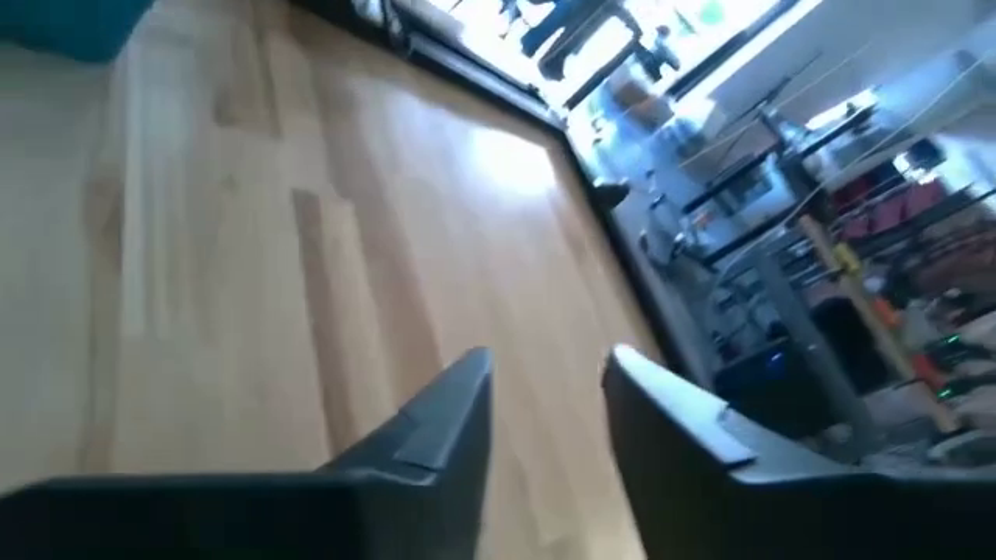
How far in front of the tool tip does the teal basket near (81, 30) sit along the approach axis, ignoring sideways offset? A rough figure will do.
0.19 metres.
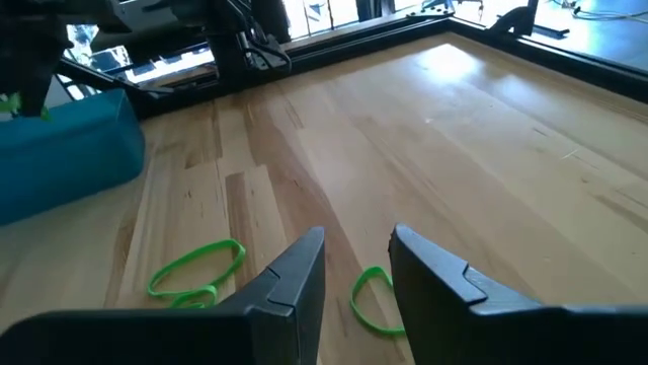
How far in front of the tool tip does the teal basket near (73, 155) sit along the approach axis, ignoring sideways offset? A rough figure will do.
0.22 metres.
